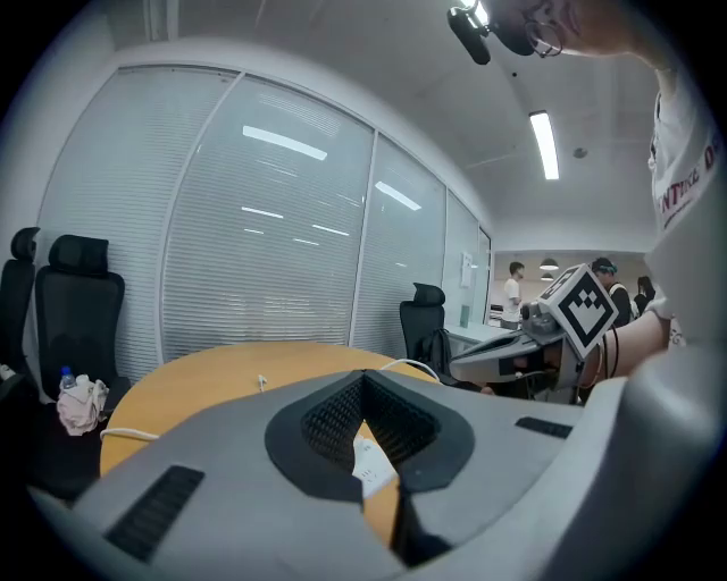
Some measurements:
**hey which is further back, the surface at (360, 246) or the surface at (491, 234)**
surface at (491, 234)

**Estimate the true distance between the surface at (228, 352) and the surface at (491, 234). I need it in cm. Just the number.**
401.7

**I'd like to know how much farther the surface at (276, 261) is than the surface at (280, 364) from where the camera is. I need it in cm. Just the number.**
23.6

